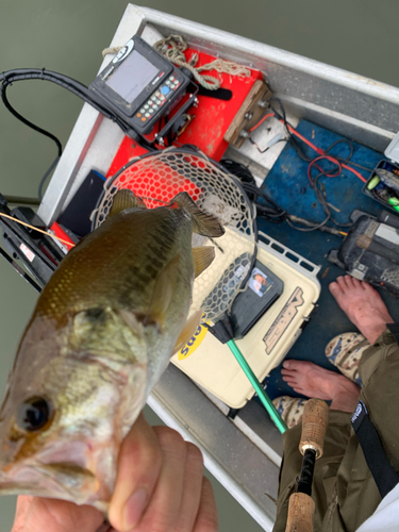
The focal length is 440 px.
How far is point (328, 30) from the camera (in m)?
1.558
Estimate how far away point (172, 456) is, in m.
0.540
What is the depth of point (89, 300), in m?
0.553
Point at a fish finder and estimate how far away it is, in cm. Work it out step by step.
Location: (142, 86)
Opposite edges: (100, 72), (194, 102)
Size in pixels = √((194 - 100)² + (102 - 72)²) = 99 px
Physical size ≈ 23.0 cm
Depth = focal length · physical size / size in pixels = 440 · 23.0 / 99 = 102.2 cm
